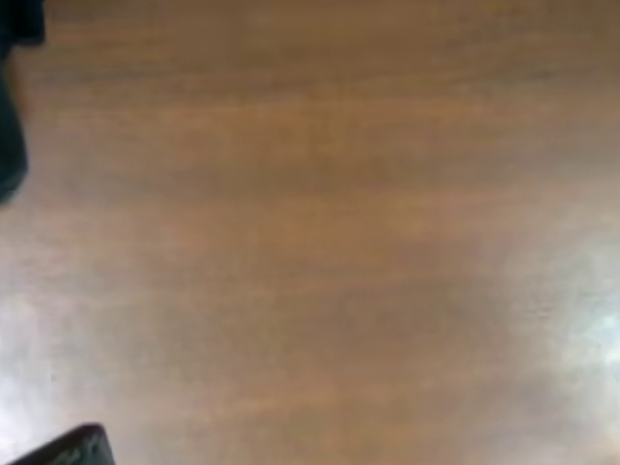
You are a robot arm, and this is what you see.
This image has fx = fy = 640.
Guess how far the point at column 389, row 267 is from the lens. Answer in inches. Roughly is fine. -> 13
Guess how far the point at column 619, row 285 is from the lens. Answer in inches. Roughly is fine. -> 13
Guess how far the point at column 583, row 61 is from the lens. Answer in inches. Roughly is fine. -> 11
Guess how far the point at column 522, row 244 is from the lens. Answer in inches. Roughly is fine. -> 12
